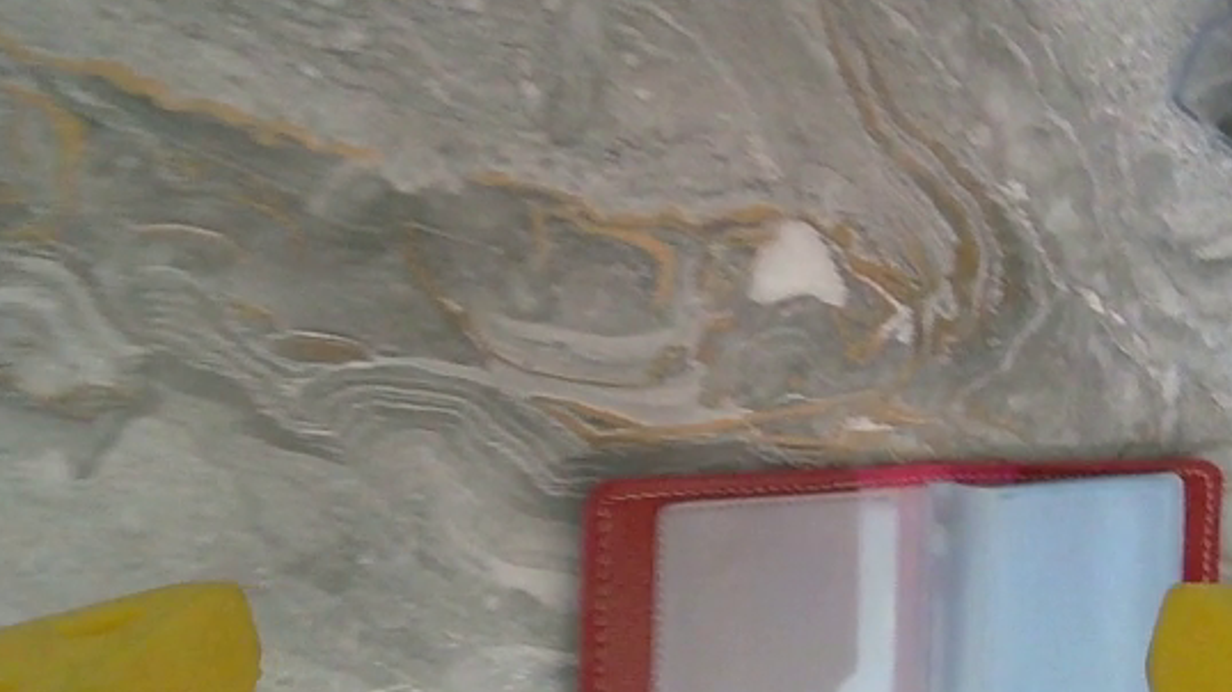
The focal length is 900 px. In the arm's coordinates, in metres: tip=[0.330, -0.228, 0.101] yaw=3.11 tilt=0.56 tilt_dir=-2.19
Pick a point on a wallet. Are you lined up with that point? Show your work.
Wallet: pixel (848, 656)
Going straight down, the gripper lands at: (555, 484)
Offset right in the picture ≈ 0.060 m
Offset up in the picture ≈ -0.038 m
Picture right, in the arm's axes = (cos(yaw), sin(yaw)) = (cos(3.11), sin(3.11)) = (-1.000, 0.032)
Picture up, in the arm's axes = (-sin(yaw), cos(yaw)) = (-0.032, -1.000)
Move = offset right × picture right + offset up × picture up = 0.060 × (-1.000, 0.032) + (-0.038) × (-0.032, -1.000) = (-0.059, 0.040) m
Goal = tip + move = (0.330, -0.228) + (-0.059, 0.040) = (0.271, -0.188) m
Length of the move = √((-0.059)² + 0.040²) = 0.071 m
Lined up (within 0.02 m)? 0.071 ≥ 0.02, so no
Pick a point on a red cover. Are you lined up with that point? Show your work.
Red cover: pixel (619, 583)
Going straight down, the gripper lands at: (555, 484)
Offset right in the picture ≈ 0.011 m
Offset up in the picture ≈ -0.018 m
Picture right, in the arm's axes = (cos(yaw), sin(yaw)) = (cos(3.11), sin(3.11)) = (-1.000, 0.032)
Picture up, in the arm's axes = (-sin(yaw), cos(yaw)) = (-0.032, -1.000)
Move = offset right × picture right + offset up × picture up = 0.011 × (-1.000, 0.032) + (-0.018) × (-0.032, -1.000) = (-0.010, 0.018) m
Goal = tip + move = (0.330, -0.228) + (-0.010, 0.018) = (0.320, -0.210) m
Length of the move = √((-0.010)² + 0.018²) = 0.021 m
Lined up (within 0.02 m)? 0.021 ≥ 0.02, so no
